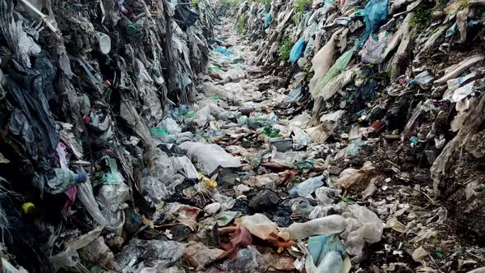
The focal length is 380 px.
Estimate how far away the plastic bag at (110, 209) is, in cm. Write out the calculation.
Edge pixels: (111, 184), (111, 230)
Actual size ≈ 33.0 cm
Size in pixels = 230 - 184 = 46 px
Depth = focal length * actual size / size in pixels = 380 * 33.0 / 46 = 272.6 cm
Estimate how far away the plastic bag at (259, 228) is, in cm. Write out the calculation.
Edge pixels: (237, 218), (268, 237)
Actual size ≈ 29.7 cm
Size in pixels = sqrt((268 - 237)^2 + (237 - 218)^2) = 36 px
Depth = focal length * actual size / size in pixels = 380 * 29.7 / 36 = 313.5 cm
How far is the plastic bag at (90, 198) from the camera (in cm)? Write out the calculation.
Edge pixels: (86, 179), (105, 226)
Actual size ≈ 32.8 cm
Size in pixels = sqrt((105 - 86)^2 + (226 - 179)^2) = 51 px
Depth = focal length * actual size / size in pixels = 380 * 32.8 / 51 = 244.4 cm
